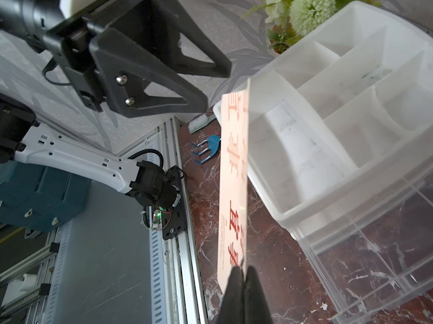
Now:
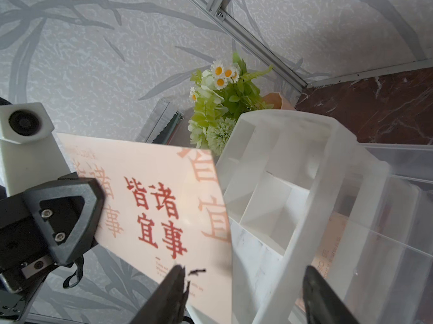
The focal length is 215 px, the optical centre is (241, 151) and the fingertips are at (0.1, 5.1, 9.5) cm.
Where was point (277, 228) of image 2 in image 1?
[341, 139]
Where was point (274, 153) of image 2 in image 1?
[390, 75]
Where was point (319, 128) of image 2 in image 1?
out of view
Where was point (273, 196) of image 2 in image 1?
[358, 112]
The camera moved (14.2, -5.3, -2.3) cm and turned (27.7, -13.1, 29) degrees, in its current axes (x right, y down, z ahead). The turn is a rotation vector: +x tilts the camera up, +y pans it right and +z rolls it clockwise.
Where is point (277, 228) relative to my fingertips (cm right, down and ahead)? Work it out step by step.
In image 1: (341, 139)
Lens distortion: small
Corrected for the turn = (341, 139) rotated by (-27.7, 13.1, -29) degrees = (418, 177)
Parallax in x = 418 - 277 = 141 px
Pixels from centre = 418 - 241 = 177 px
Depth = (focal length * move right - pixels from centre * move ahead) / parallax = (215 * 14.2 - 177 * (-2.3)) / 141 = (3053 - (-407.1)) / 141 = 3460.1 / 141 = 24.5 cm
Right of the camera ~ 4.1 cm
Down from the camera ~ 8.2 cm
From the fingertips = (right, down, depth) - fingertips = (4.1, 8.2, 24.5) - (0.1, 5.1, 9.5) = (4.0, 3.1, 15.0) cm
Between the fingers? no
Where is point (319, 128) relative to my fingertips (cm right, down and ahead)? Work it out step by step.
In image 1: out of view, so can't triangulate
Depth ~ 22.4 cm
Right of the camera = (x - centre x) * depth / focal length = (319 - 241) * 22.4 / 215 = 8.1 cm
Down from the camera = (y - centre y) * depth / focal length = (128 - 151) * 22.4 / 215 = -2.4 cm
From the fingertips = (right, down, depth) - fingertips = (8.1, -2.4, 22.4) - (0.1, 5.1, 9.5) = (8.0, -7.5, 12.9) cm
Between the fingers? no
